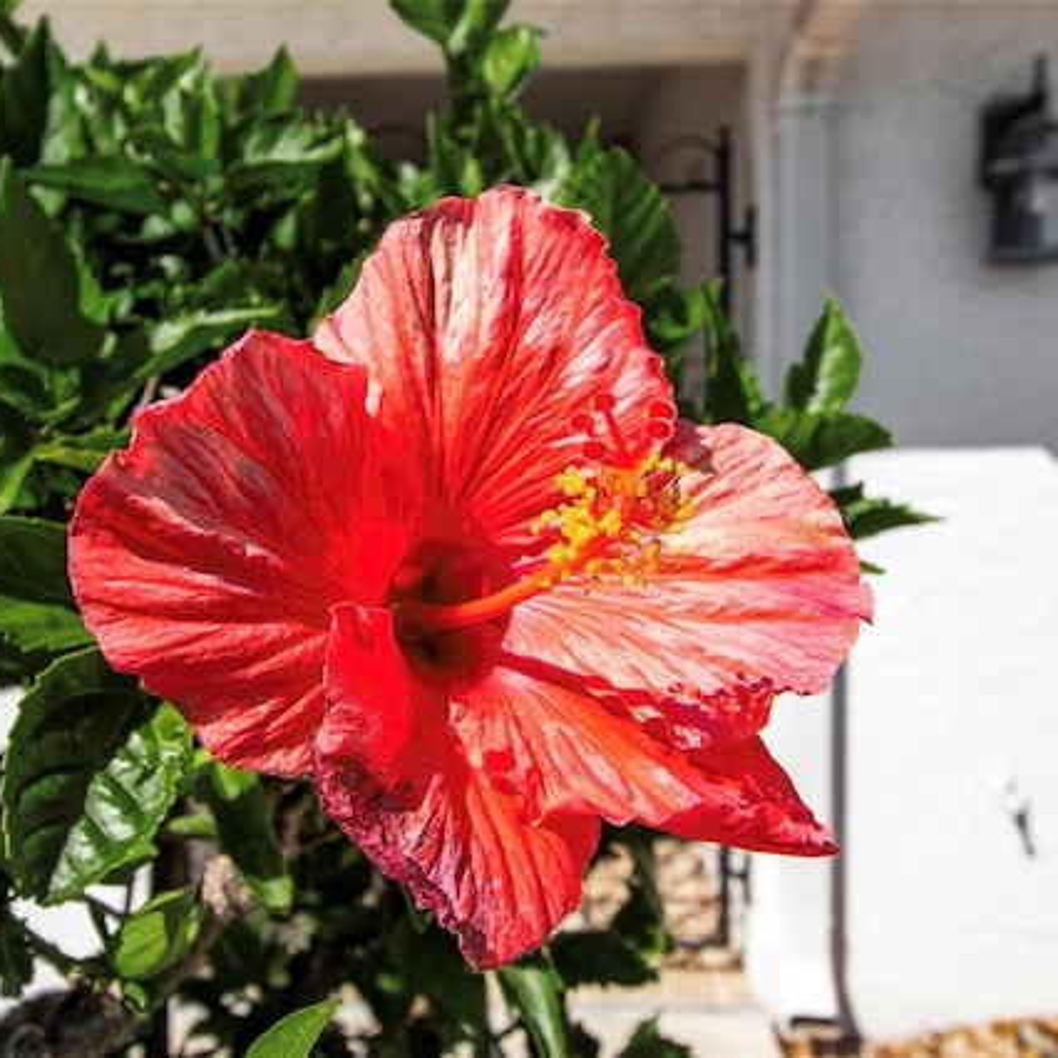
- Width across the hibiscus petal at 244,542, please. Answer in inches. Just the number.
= 2.5
